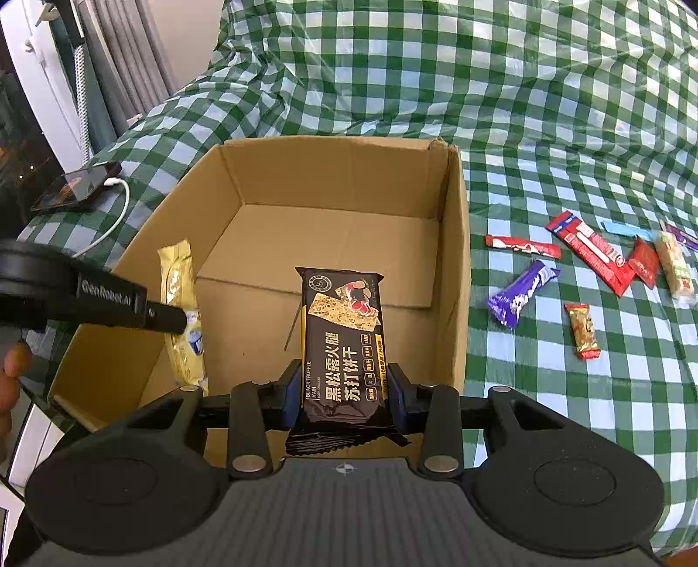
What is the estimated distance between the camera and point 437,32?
41.0cm

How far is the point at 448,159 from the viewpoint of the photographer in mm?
301

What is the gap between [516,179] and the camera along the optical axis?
1.446ft

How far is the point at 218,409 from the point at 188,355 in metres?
0.147

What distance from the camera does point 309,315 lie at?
0.155 m

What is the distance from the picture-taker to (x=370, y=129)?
0.547 meters

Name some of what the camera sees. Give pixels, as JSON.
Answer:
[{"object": "cardboard box", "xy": [454, 244]}]

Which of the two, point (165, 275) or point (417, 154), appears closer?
point (165, 275)

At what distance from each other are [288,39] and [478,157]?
1.353ft

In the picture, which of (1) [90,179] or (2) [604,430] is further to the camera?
(1) [90,179]

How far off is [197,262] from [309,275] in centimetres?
23.4

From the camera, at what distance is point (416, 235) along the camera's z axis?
357mm

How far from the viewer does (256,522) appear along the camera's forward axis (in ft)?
0.133

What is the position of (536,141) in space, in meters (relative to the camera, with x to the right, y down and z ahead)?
(0.333, -0.263, 0.453)

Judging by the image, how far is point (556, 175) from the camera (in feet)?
1.442

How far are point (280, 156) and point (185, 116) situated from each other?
0.202 meters

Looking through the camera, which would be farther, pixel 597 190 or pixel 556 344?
pixel 597 190

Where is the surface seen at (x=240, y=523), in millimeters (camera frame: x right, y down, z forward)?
(-17, 36, 40)
